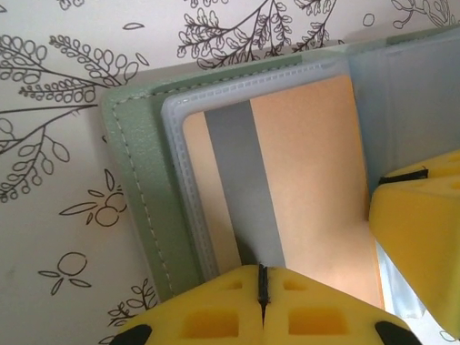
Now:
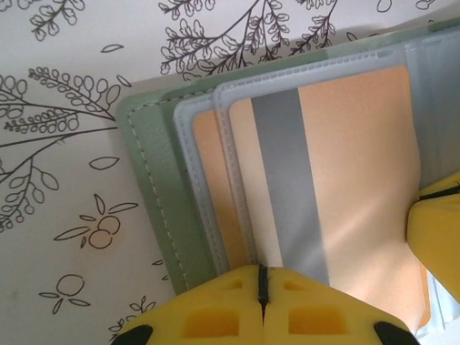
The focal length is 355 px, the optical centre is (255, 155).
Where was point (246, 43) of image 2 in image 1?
[255, 38]
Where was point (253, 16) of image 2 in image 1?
[261, 15]
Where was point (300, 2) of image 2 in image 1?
[301, 7]
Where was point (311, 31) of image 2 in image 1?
[309, 35]
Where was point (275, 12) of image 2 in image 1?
[281, 13]
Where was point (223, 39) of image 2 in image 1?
[234, 32]
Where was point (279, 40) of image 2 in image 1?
[283, 39]
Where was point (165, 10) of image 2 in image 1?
out of view
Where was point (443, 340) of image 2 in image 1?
hidden
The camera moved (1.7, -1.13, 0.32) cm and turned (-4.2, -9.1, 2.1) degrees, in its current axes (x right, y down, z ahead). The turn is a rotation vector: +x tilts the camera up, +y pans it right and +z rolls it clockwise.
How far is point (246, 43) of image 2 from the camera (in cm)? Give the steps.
Match in image 1: (255, 38)
Lens distortion: small
Corrected for the turn = (255, 38) rotated by (4.2, 9.1, -2.1) degrees = (308, 6)
Parallax in x = 308 - 246 = 62 px
Pixels from centre = 308 - 255 = 53 px
Depth = (focal length * move right - pixels from centre * move ahead) / parallax = (355 * 1.7 - 53 * 0.32) / 62 = (603.5 - 16.96) / 62 = 586.54 / 62 = 9.5 cm
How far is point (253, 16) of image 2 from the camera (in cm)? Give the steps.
Match in image 1: (261, 15)
Lens distortion: small
Corrected for the turn = (261, 15) rotated by (4.2, 9.1, -2.1) degrees = (313, -20)
Parallax in x = 313 - 253 = 60 px
Pixels from centre = 313 - 255 = 58 px
Depth = (focal length * move right - pixels from centre * move ahead) / parallax = (355 * 1.7 - 58 * 0.32) / 60 = (603.5 - 18.56) / 60 = 584.94 / 60 = 9.7 cm
